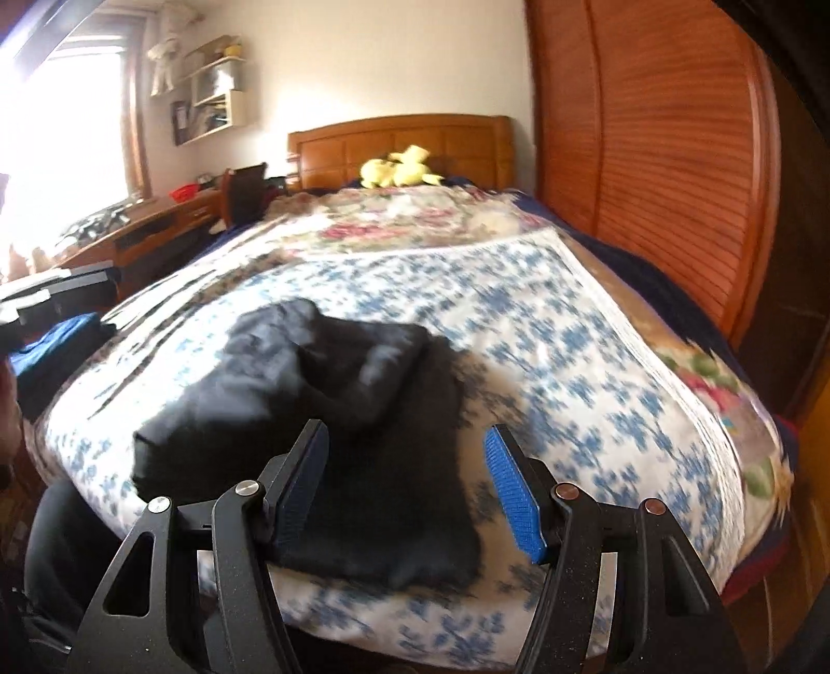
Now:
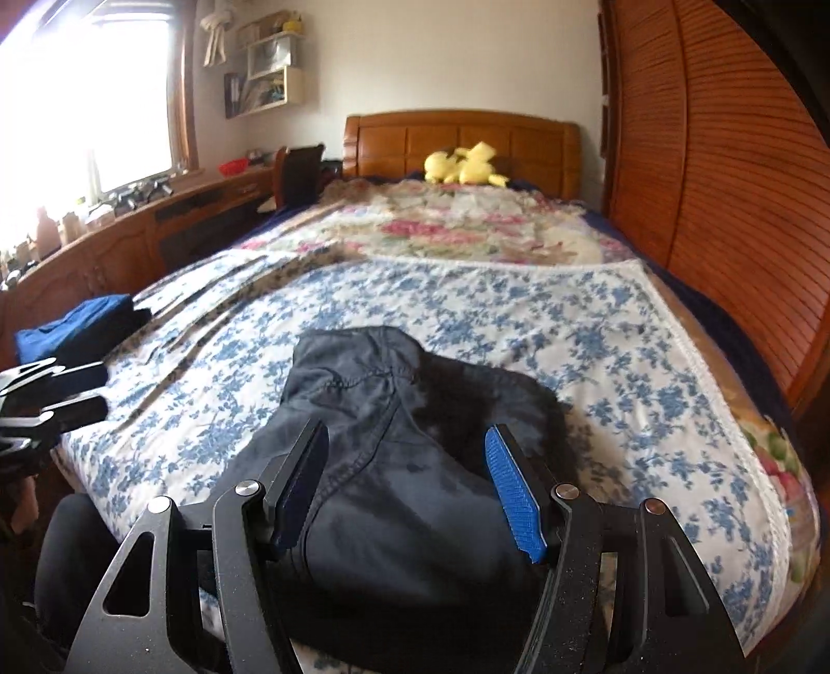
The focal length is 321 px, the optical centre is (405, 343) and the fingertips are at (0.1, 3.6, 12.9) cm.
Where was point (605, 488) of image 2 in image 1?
[497, 412]
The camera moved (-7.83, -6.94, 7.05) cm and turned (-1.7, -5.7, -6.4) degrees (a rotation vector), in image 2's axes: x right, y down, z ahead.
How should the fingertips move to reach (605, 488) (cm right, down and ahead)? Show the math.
In image 1: (497, 412)
Lens distortion: too large to triangulate
Depth by eye: about 25.3 cm
Right of the camera: about 20.2 cm
Down from the camera: about 14.6 cm
From the fingertips = (right, down, depth) - fingertips = (20.2, 14.6, 25.3) - (0.1, 3.6, 12.9) = (20.1, 11.0, 12.4) cm
Would the fingertips close on that exact spot? no
